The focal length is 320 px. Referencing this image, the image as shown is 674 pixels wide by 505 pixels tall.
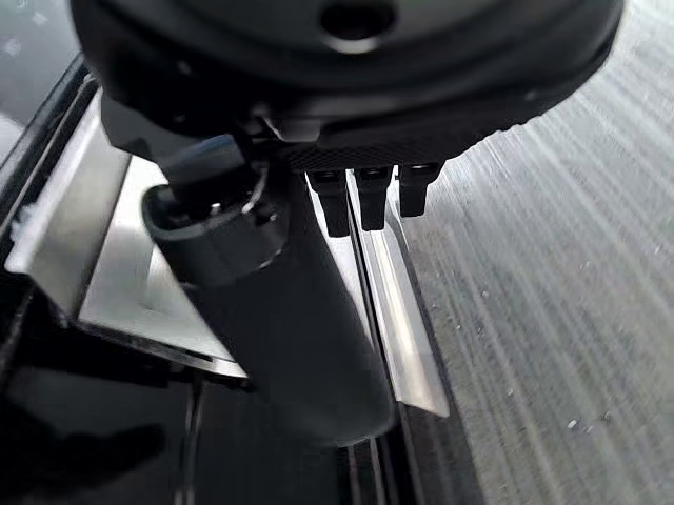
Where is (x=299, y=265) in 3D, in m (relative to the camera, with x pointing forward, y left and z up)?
(0.069, 0.008, -0.001)

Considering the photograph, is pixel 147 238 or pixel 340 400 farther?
pixel 147 238

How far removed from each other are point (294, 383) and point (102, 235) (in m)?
0.105

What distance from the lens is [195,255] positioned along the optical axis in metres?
0.056

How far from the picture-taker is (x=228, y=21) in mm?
39

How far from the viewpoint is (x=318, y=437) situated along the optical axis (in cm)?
10.3

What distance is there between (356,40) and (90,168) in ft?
0.484

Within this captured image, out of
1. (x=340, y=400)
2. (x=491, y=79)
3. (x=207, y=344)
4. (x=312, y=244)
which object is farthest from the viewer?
(x=207, y=344)

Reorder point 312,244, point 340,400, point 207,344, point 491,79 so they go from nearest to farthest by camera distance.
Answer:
point 491,79 < point 312,244 < point 340,400 < point 207,344

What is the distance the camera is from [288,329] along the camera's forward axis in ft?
0.256

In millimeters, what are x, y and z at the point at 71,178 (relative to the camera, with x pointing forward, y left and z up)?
(132, 110, 35)

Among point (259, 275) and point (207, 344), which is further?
point (207, 344)

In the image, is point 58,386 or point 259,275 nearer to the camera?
point 259,275

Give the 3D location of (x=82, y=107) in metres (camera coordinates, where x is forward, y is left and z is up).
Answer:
(0.160, 0.128, 0.078)

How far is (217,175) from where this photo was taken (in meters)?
0.052

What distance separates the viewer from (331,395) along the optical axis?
0.321 feet

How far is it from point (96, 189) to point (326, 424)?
13.6 centimetres

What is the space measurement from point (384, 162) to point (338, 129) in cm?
2.5

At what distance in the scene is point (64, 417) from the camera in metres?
0.114

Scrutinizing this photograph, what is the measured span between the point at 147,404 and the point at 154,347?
24 millimetres

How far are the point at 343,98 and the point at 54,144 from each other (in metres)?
0.160

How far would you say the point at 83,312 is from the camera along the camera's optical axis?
0.403 ft

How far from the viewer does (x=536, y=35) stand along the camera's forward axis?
1.62 inches
